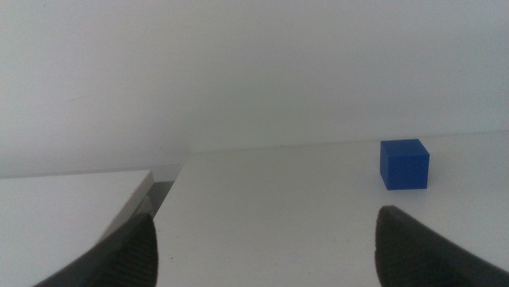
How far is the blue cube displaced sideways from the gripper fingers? right: 7.5 in
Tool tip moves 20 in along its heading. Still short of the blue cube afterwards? nope
